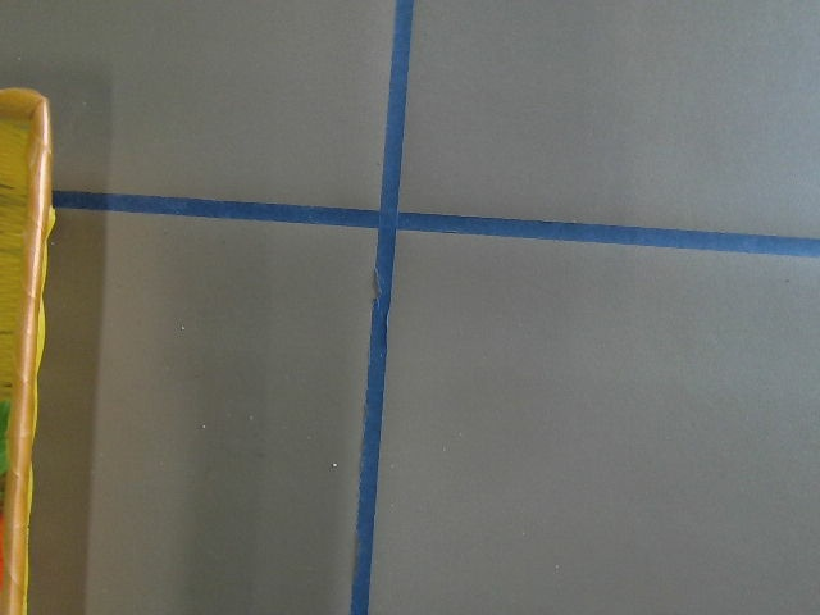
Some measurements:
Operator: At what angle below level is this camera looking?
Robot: 89°.
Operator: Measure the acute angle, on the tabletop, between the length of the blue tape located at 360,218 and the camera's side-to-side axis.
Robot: 4°.
